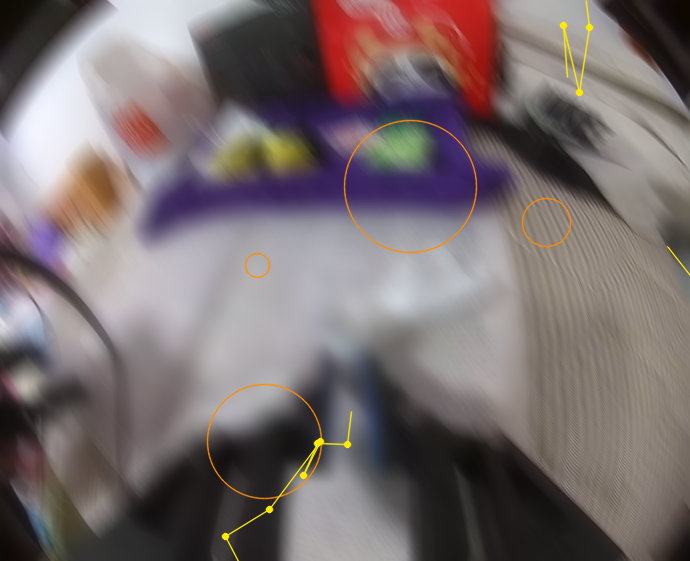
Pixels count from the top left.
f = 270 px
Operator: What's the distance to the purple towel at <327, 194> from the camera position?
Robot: 202 millimeters
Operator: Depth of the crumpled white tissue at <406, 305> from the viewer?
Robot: 143 millimeters
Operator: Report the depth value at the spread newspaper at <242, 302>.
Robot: 173 millimeters
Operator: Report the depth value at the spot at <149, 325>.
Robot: 174 millimeters
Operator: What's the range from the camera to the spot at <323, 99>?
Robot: 322 millimeters
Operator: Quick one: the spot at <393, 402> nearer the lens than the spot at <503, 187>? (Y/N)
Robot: Y
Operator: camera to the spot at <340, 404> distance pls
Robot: 124 millimeters
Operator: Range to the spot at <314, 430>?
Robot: 70 millimeters
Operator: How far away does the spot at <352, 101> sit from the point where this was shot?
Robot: 301 millimeters
